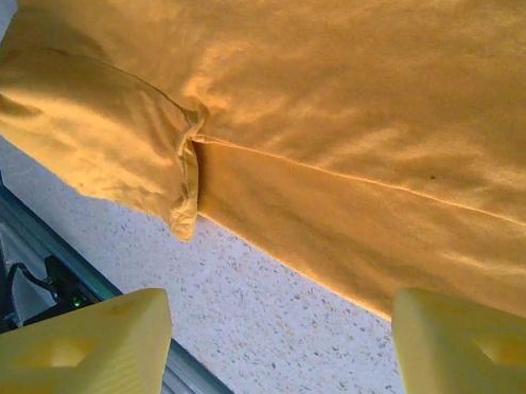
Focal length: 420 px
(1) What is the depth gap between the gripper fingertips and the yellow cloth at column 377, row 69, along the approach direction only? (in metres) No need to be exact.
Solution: 0.11 metres or so.
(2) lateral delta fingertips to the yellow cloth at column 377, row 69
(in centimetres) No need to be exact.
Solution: Just about 4 centimetres right.
